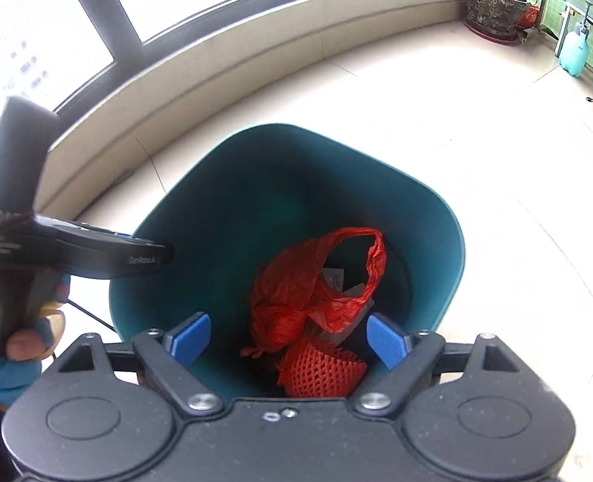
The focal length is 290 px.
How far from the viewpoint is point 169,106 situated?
2.235 ft

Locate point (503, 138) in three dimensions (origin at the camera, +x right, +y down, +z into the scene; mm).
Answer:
(512, -255, 548)

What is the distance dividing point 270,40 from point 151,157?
483 mm

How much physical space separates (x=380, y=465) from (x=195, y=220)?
0.931 feet

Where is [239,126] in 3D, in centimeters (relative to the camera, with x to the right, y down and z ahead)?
(-14.7, -29.9, 70.5)

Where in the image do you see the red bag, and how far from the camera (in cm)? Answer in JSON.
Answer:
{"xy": [296, 288], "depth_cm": 35.4}

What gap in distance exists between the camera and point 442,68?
2.291ft

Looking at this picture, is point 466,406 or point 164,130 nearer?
point 466,406

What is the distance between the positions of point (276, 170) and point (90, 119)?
2.059 feet

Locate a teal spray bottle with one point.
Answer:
(574, 52)

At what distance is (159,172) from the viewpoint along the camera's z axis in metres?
0.69

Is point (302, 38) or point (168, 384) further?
point (302, 38)

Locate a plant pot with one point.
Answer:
[492,8]

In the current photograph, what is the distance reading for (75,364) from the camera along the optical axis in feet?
0.21

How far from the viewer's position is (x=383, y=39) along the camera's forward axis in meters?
0.82

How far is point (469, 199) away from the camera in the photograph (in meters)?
0.50

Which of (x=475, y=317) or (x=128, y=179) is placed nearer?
(x=475, y=317)

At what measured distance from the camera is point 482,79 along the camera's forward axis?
0.66 meters

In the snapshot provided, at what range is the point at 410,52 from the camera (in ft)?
2.48

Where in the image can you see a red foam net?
[320,373]

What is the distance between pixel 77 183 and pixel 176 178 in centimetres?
34.0
